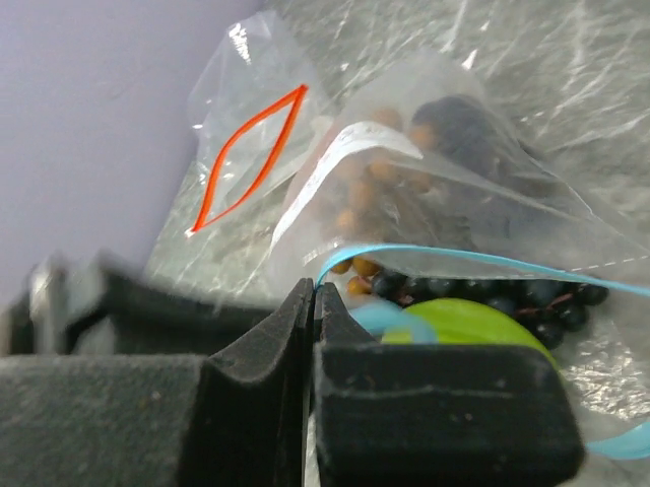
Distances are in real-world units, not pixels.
how far apart the point at (58,282) and the point at (194,147)
Roughly is fine.
=> Approximately 68 cm.
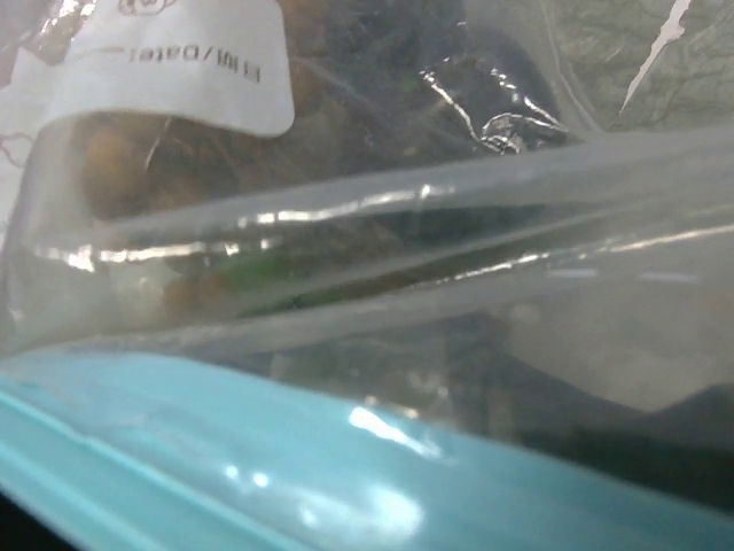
how far apart the point at (591,294) and the point at (641,196)
Roughly is fine.
=> Approximately 3 cm.
